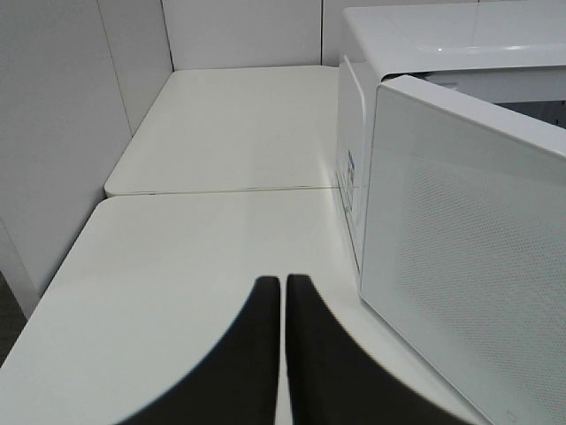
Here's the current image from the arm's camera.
the point at (223, 212) ↔ the microwave door located at (460, 257) distance:
368 millimeters
the point at (30, 70)–the point at (56, 245) distance:
216 millimeters
the point at (56, 245)/the microwave door located at (460, 257) closer to camera:
the microwave door located at (460, 257)
range offset the point at (360, 203) behind the point at (531, 158):
166 millimeters
the point at (30, 70) camera range:
526 millimeters
